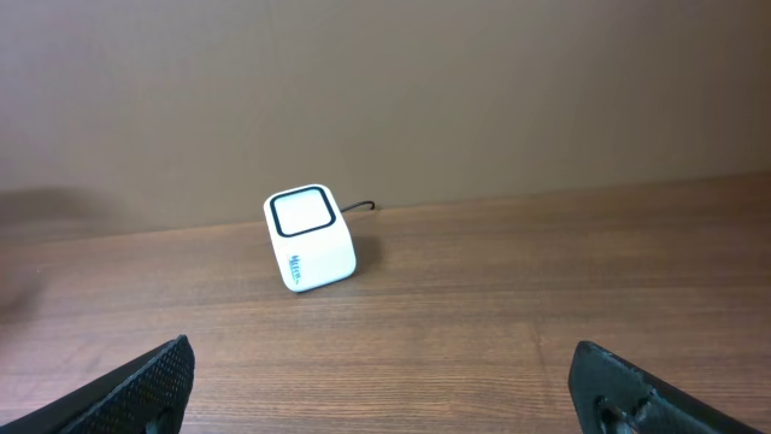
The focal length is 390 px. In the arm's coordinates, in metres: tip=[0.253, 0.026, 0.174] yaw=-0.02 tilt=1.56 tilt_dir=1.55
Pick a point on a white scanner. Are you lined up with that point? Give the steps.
White scanner: pixel (311, 241)
Going straight down, the gripper lands: below the picture
Error right in the picture: about -0.103 m
Error up in the picture: about 0.325 m
Picture right, in the arm's axes = (cos(yaw), sin(yaw)) = (cos(-0.02), sin(-0.02)) = (1.000, -0.020)
Picture up, in the arm's axes = (-sin(yaw), cos(yaw)) = (0.020, 1.000)
Move = error right * picture right + error up * picture up = -0.103 * (1.000, -0.020) + 0.325 * (0.020, 1.000) = (-0.096, 0.327) m
Goal = tip + move = (0.253, 0.026) + (-0.096, 0.327) = (0.157, 0.353) m
Length of the move = sqrt((-0.096)^2 + 0.327^2) = 0.341 m
Lined up (within 0.02 m)? 0.341 >= 0.02, so no
